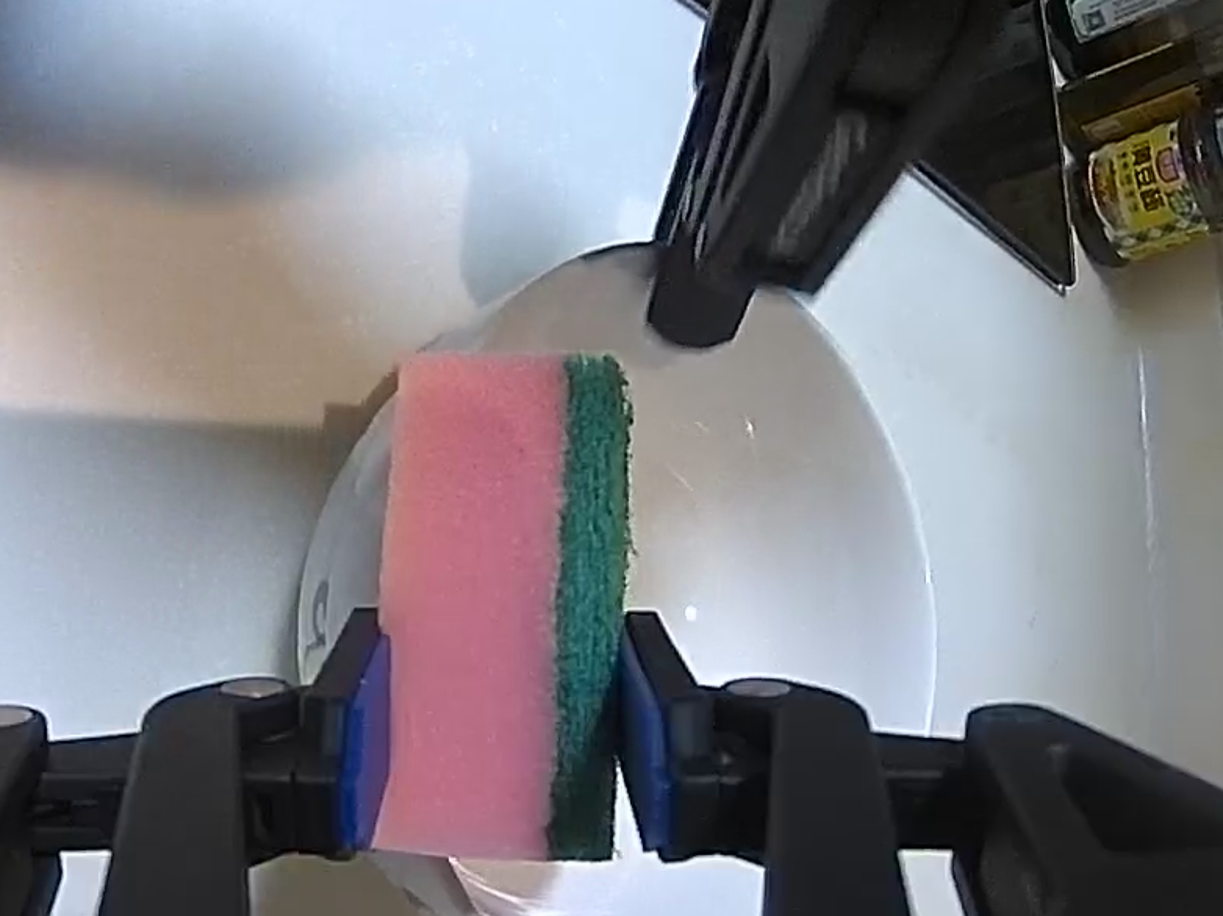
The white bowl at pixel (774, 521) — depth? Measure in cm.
29.7 cm
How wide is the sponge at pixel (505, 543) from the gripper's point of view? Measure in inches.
1.1 in
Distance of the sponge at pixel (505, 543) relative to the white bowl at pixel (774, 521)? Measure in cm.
18.0 cm
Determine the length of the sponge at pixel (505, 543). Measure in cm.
5.8 cm
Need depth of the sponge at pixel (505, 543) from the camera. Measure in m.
0.131 m
